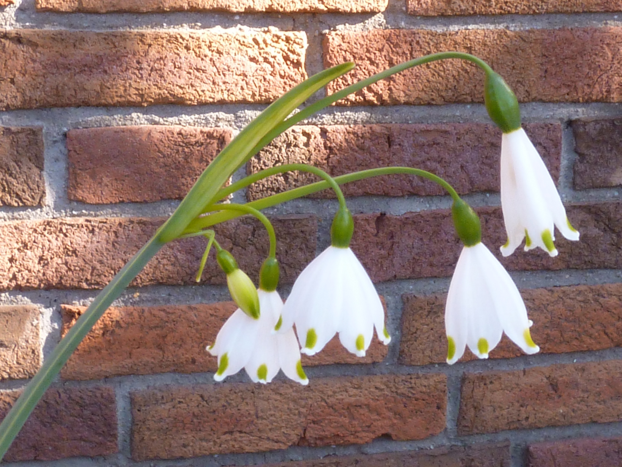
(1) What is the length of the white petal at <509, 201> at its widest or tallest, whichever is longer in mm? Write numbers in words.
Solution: twenty-five millimetres
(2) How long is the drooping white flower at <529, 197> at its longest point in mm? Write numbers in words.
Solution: twenty-eight millimetres
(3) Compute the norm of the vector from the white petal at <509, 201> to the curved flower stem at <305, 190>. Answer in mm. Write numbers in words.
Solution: forty-five millimetres
